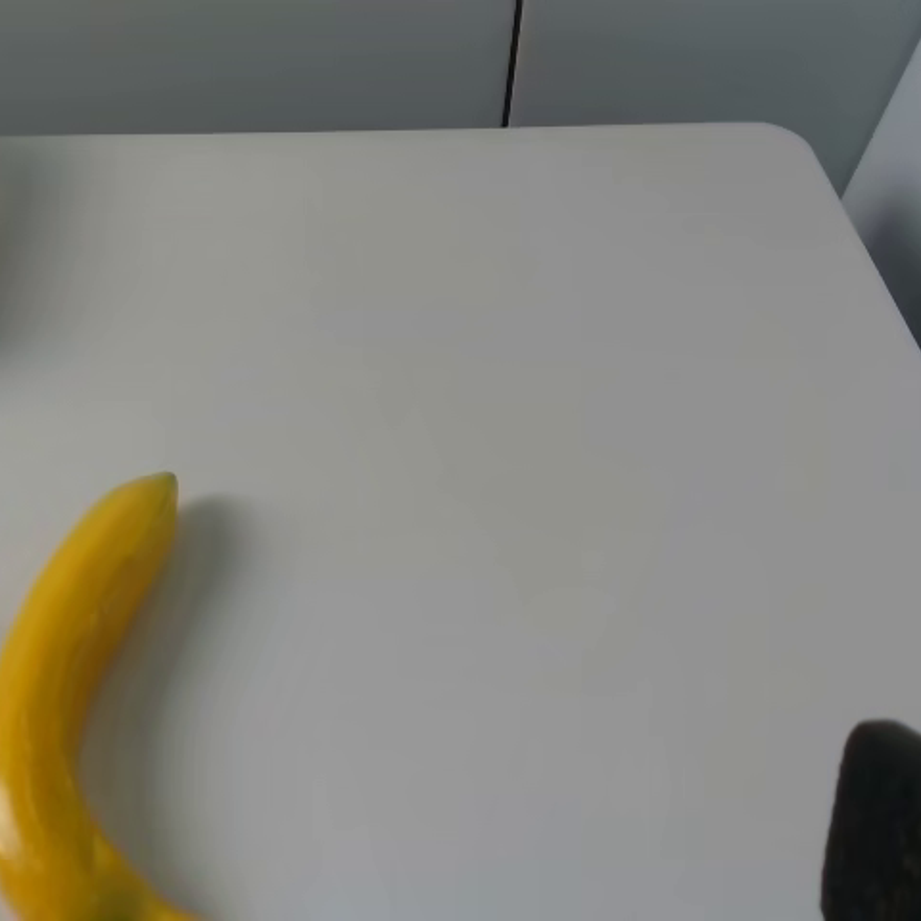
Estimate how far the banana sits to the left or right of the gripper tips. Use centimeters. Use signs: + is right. -8.5
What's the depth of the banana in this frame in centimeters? 34.2
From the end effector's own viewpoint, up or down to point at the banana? down
